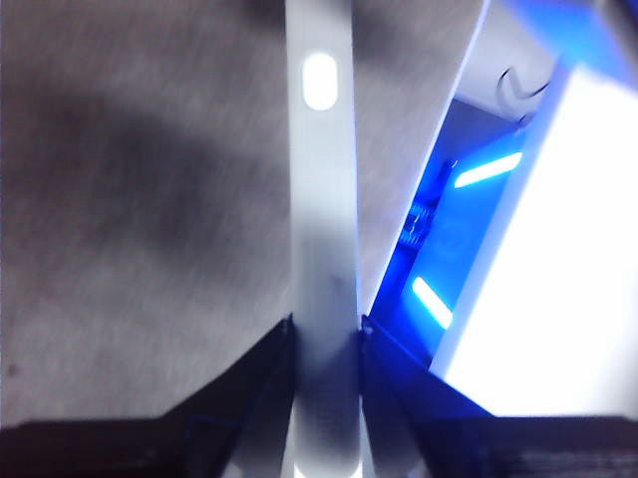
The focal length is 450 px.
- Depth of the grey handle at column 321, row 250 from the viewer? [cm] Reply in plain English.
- Seen from the camera, the grey handle at column 321, row 250 lies at a depth of 11.3 centimeters.
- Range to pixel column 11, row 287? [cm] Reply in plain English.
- Seen from the camera, pixel column 11, row 287 lies at a depth of 21.6 centimeters.
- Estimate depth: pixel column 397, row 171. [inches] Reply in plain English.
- Seen from the camera, pixel column 397, row 171 lies at a depth of 8.8 inches.
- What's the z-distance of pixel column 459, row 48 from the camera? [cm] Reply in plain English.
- Pixel column 459, row 48 has a depth from the camera of 22.1 centimeters.
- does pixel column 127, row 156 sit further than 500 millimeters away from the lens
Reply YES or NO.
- NO.
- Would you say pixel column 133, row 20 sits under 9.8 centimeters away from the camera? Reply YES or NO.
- NO.
